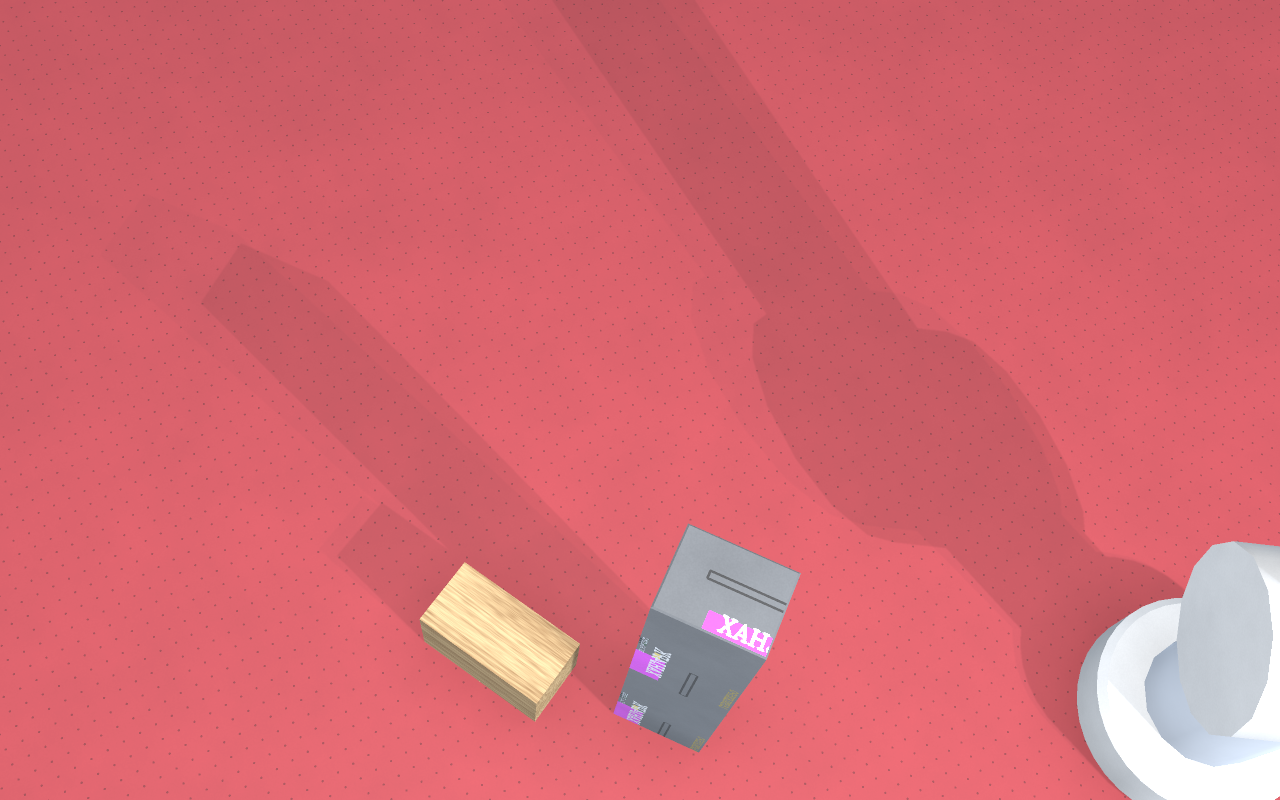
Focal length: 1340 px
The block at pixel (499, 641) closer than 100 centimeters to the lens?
Yep.
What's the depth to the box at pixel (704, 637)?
I'd estimate 51.9 centimeters.
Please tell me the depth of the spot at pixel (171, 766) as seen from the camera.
Roughly 66.7 centimeters.
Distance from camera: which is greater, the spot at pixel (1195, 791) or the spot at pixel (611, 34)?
The spot at pixel (611, 34) is further.
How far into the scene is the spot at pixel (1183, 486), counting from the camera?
It's roughly 78.2 centimeters from the lens.
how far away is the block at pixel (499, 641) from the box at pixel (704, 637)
Looks like 17.4 centimeters.
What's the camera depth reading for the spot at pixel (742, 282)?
Estimated at 81.2 centimeters.
